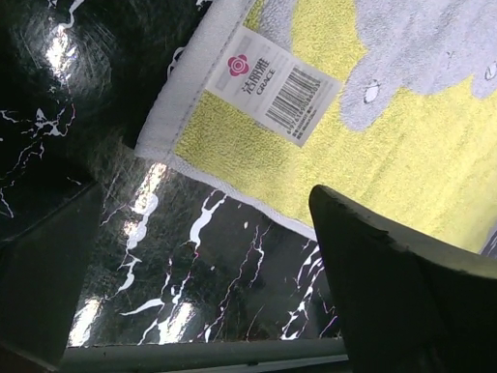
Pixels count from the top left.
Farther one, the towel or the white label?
the towel
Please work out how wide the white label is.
0.030 metres
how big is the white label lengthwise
0.047 metres
